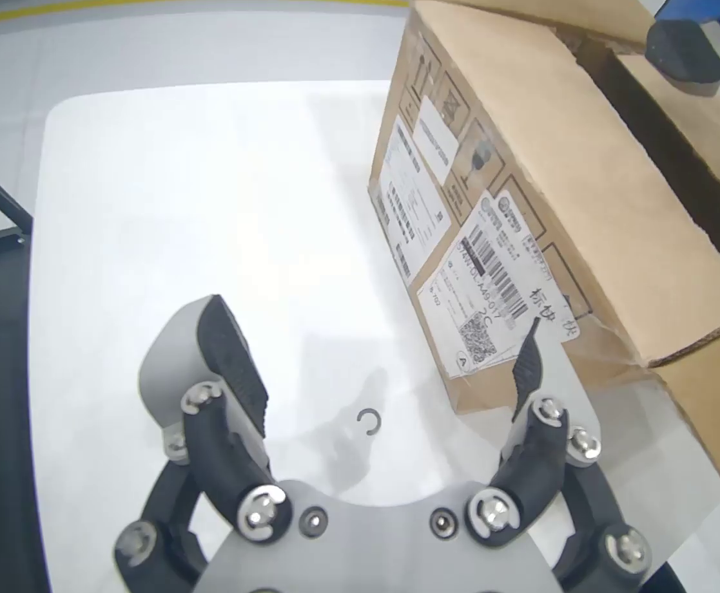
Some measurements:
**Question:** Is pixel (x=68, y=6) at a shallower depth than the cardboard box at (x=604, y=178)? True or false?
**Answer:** false

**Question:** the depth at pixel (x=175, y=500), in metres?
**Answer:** 0.071 m

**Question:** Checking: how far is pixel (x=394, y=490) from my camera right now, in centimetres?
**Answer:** 21.1 cm

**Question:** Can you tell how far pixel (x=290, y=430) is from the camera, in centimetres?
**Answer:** 21.8 cm

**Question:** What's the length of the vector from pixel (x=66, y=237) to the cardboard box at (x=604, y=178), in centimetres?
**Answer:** 37.2 cm

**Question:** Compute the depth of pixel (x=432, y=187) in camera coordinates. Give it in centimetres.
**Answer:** 20.3 cm

